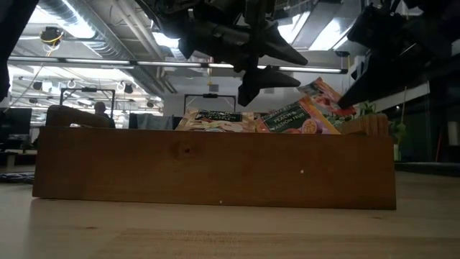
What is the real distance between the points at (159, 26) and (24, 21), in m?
0.231
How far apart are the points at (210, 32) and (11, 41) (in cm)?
34.0
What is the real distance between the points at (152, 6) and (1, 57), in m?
0.268
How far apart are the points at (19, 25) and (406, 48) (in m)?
0.586
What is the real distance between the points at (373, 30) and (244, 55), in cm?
18.4
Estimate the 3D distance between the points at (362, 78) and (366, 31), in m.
0.070
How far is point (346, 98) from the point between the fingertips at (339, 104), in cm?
1.3
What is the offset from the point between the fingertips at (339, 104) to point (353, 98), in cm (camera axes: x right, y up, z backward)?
1.5, 0.8, 1.2
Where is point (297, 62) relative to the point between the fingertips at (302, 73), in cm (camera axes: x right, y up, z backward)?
-1.2, 1.3, 1.5
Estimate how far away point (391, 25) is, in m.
0.312
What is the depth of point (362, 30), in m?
0.335
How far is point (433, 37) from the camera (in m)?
0.243
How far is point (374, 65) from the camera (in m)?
0.318
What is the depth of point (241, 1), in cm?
41.1
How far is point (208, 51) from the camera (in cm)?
39.7
